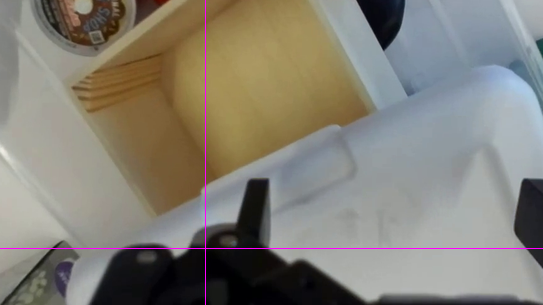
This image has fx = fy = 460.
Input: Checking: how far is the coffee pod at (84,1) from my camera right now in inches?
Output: 8.7 in.
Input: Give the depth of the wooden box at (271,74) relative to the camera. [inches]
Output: 10.2 in.
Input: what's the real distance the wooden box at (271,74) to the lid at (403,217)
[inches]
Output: 4.9 in.
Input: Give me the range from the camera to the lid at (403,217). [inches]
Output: 6.7 in.
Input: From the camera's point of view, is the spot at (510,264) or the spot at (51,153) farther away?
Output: The spot at (51,153).
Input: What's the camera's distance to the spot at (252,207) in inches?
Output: 5.3 in.
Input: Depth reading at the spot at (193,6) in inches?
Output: 8.1 in.
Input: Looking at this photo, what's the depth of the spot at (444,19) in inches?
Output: 10.8 in.
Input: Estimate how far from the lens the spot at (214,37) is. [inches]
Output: 10.2 in.
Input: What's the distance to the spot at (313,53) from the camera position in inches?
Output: 10.0 in.
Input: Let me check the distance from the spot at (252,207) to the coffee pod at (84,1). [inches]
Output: 5.8 in.
